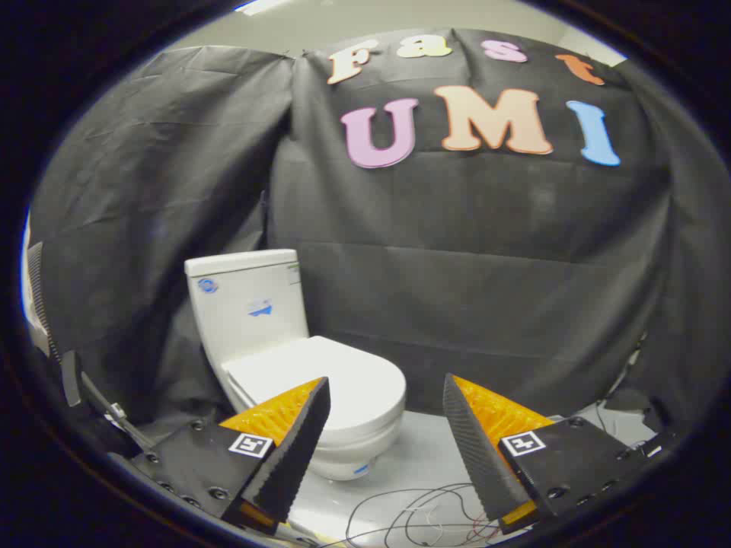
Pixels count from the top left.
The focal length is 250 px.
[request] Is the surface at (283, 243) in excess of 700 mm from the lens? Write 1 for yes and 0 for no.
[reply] 1
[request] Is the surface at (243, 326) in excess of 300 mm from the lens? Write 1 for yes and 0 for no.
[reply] 1
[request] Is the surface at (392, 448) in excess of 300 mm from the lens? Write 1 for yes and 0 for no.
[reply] 1
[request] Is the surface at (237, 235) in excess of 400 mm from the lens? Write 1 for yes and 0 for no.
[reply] 1
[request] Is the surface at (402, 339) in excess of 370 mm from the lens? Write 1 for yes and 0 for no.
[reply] 1
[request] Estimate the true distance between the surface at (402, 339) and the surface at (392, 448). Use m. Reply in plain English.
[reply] The surface at (402, 339) and the surface at (392, 448) are 0.430 m apart.
